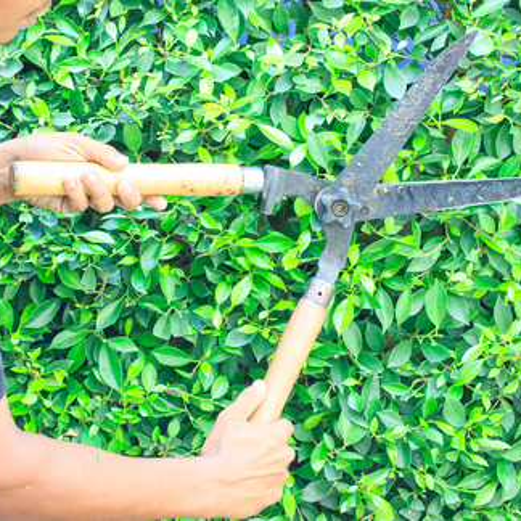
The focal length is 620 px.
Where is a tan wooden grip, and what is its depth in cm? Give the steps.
Position in the image: (134, 174)
Edge pixels: (8, 176), (242, 180)
Span in the image = sqrt((242 - 8)**2 + (180 - 176)**2) = 234 px
True span ~ 21.3 cm
Depth = focal length * true span / span in the image = 620 * 21.3 / 234 = 56.4 cm
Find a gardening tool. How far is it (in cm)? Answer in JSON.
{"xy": [324, 201], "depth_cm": 58.9}
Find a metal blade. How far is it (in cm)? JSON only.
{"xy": [449, 195], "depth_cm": 58.8}
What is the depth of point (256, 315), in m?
0.681
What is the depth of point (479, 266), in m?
0.661
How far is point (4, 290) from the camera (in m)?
0.697
